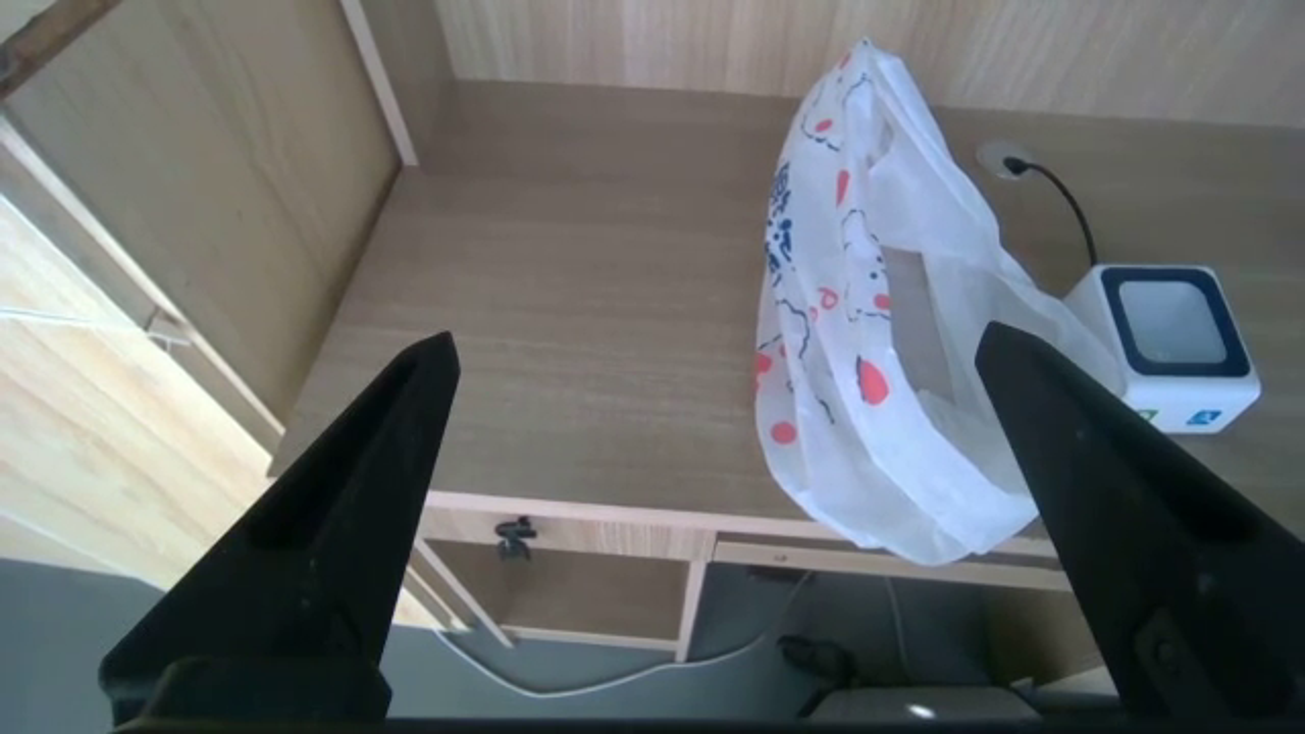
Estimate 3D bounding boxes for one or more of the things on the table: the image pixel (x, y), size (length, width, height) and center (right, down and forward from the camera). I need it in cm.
- white plastic bag: [865, 176]; [32.4, 22.2, 14.6]; [18.5, -4.8, 44.7] cm

